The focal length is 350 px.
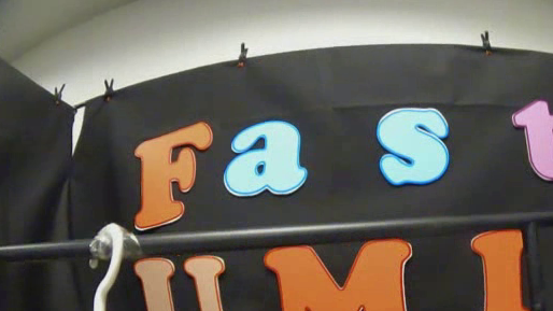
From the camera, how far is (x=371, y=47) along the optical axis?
108.7 centimetres

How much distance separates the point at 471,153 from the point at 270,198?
1.837ft

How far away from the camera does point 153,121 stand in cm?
114.7

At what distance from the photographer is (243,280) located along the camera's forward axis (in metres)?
0.84

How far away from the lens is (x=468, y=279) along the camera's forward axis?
689 mm

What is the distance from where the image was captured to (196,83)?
3.842 ft

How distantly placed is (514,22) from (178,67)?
5.241 feet

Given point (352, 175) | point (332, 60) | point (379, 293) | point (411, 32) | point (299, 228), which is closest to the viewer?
point (299, 228)

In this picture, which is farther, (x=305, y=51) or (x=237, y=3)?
(x=237, y=3)

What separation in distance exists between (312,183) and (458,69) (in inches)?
24.49

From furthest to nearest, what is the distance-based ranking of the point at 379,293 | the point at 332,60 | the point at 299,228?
the point at 332,60
the point at 379,293
the point at 299,228

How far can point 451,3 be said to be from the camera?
1.43 m

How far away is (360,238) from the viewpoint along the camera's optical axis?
0.28 m

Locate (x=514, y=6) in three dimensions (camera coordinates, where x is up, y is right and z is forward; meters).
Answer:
(1.064, 1.165, 1.457)

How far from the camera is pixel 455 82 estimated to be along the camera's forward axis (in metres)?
0.95

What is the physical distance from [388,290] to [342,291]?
11.4cm

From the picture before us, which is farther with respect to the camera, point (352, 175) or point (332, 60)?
point (332, 60)

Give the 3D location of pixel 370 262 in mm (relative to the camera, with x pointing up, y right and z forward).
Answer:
(-292, 223, 772)

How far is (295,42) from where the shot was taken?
123.8 centimetres

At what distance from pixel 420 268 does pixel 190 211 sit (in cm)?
64.2

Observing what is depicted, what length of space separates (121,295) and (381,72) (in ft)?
3.50

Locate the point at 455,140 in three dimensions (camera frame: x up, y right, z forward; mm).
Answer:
(64, 479, 855)

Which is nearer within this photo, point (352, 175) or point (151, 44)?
point (352, 175)
